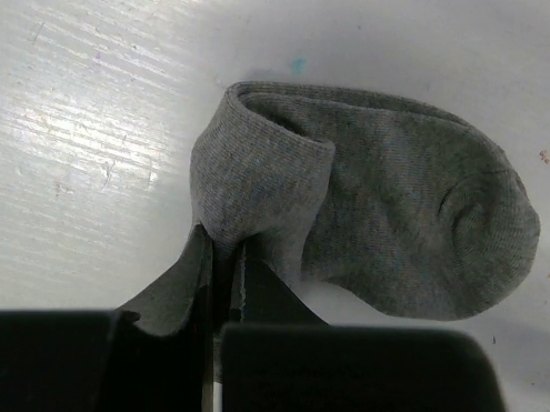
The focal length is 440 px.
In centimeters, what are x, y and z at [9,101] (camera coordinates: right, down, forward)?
(-9.5, -3.7, 14.8)

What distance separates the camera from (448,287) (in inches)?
6.62

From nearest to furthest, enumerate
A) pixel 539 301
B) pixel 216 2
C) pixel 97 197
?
1. pixel 216 2
2. pixel 97 197
3. pixel 539 301

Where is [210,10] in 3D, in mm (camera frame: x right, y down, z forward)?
(-22, -66, 142)

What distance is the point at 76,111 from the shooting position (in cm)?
15.2

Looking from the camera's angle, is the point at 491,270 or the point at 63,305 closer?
the point at 491,270

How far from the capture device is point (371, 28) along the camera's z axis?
0.149 m

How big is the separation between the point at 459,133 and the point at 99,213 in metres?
0.137

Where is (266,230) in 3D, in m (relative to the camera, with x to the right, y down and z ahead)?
(-0.003, 0.007, 0.136)

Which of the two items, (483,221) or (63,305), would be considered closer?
(483,221)

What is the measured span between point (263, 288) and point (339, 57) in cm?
9.5

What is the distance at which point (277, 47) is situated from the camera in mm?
149

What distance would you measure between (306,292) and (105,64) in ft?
0.393

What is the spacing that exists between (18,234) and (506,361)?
22.4cm

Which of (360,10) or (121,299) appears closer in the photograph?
(360,10)

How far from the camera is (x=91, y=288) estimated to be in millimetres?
181

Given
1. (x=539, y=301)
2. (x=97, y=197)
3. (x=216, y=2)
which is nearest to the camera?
(x=216, y=2)

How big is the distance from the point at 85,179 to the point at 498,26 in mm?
160

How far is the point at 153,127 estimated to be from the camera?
15.6cm

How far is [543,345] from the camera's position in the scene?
210 millimetres

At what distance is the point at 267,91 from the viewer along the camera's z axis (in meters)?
0.150

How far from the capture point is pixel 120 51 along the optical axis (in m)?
0.145

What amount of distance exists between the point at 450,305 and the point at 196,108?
0.396 feet
